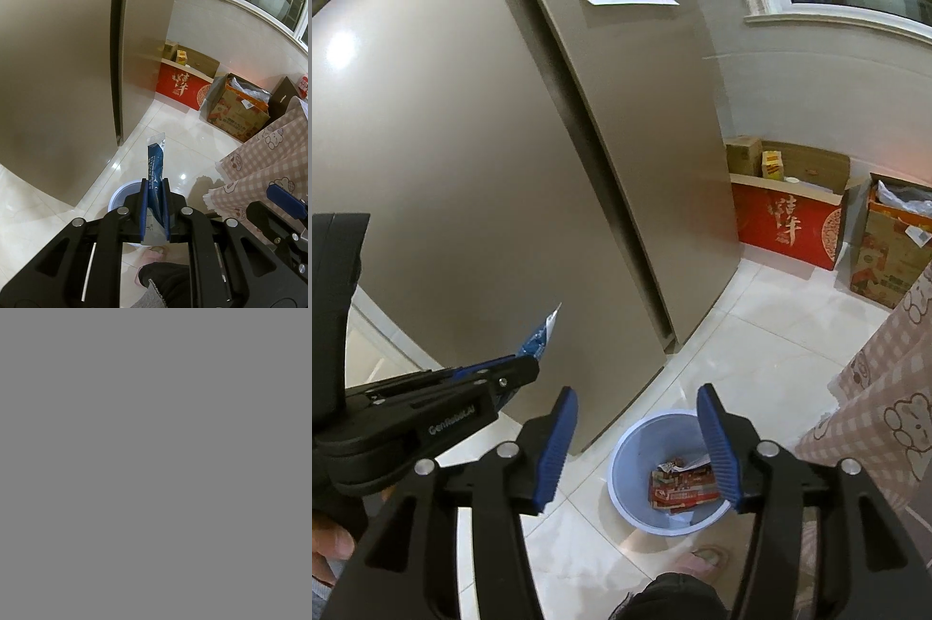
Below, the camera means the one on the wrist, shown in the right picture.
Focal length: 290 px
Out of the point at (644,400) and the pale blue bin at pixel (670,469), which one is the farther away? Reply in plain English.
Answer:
The more distant is the point at (644,400).
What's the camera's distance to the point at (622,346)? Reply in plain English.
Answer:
I'd estimate 71.9 cm.
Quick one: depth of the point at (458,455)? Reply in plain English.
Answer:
It's roughly 93.5 cm from the lens.
